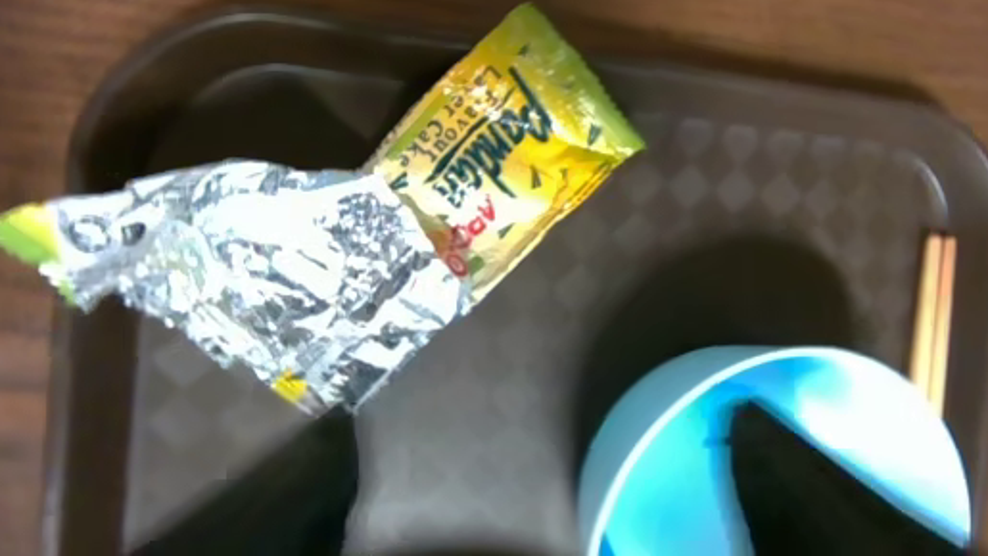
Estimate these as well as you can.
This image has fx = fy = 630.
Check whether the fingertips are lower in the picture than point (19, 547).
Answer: No.
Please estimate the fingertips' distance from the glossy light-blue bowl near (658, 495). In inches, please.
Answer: The fingertips are 5.6in from the glossy light-blue bowl near (658, 495).
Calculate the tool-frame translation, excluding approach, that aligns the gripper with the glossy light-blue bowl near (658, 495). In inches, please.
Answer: The sideways and vertical offset from the gripper's axis to the glossy light-blue bowl near (658, 495) is 1.7in to the right and 4.3in down.
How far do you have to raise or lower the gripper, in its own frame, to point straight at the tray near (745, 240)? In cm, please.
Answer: The up/down offset of the tray near (745, 240) from the tool axis, in the gripper's own frame, is 3.3cm down.
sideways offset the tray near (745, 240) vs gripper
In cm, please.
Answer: I'd say 7.3cm to the right.
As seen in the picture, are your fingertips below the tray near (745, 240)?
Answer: Yes.
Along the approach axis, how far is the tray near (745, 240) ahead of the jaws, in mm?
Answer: Something like 121mm.
